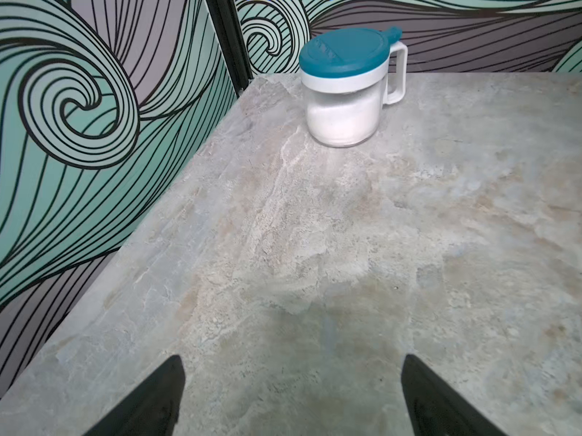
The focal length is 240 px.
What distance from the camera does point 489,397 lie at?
0.434 feet

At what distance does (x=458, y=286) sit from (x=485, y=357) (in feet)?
0.139

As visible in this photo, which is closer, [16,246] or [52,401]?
[52,401]

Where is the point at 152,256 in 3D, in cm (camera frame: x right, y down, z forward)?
(-13.0, 3.4, 23.1)

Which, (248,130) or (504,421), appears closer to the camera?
(504,421)

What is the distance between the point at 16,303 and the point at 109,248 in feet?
0.281

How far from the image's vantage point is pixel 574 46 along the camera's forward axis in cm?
29.4

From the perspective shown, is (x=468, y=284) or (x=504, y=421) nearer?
(x=504, y=421)

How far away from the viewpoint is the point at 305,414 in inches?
5.57

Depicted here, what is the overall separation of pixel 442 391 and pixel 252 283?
0.148 metres

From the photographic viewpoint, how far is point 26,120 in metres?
0.209

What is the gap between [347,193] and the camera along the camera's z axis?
0.236 m

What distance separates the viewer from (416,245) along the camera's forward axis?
0.193 meters

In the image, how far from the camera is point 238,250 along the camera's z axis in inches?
8.62

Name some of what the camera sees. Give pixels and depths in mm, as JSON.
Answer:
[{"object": "white teal-lidded cup", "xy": [345, 86], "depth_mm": 224}]

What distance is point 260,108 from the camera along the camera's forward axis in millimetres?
357

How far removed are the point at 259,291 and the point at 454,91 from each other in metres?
0.321

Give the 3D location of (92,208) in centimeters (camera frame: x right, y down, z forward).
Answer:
(-21.4, -1.0, 26.6)
